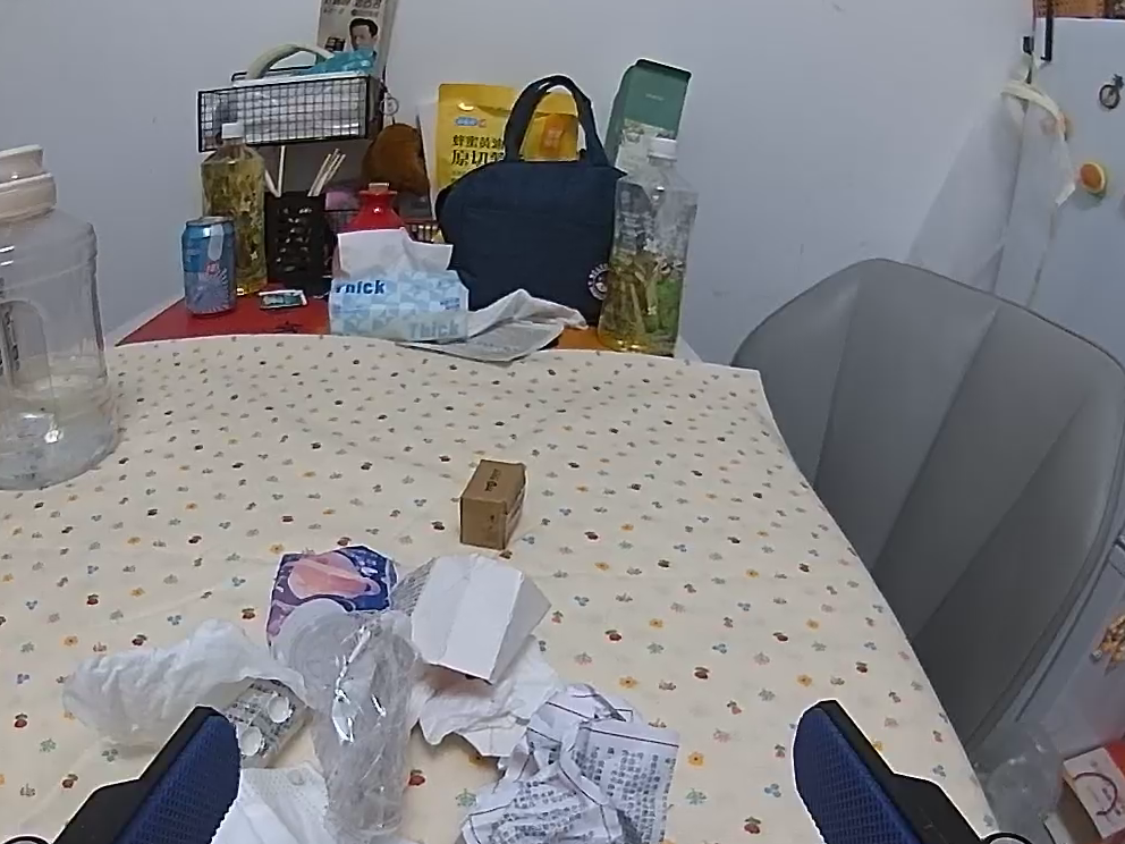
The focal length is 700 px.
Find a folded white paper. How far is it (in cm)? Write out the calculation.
Position in the image: (473, 614)
Opposite edges: (456, 673), (497, 558)
Apparent size = √((497 - 456)² + (673 - 558)²) = 122 px
Real size ≈ 4.7 cm
Depth = focal length · real size / apparent size = 700 · 4.7 / 122 = 27.0 cm
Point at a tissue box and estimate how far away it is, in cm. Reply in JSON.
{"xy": [397, 301], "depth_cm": 65.6}
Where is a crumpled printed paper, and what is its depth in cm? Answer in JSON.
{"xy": [567, 824], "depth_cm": 18.8}
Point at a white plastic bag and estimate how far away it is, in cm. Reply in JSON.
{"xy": [160, 681], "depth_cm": 21.5}
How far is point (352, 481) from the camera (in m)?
0.439
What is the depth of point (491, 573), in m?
0.267
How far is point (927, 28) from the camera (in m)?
0.842
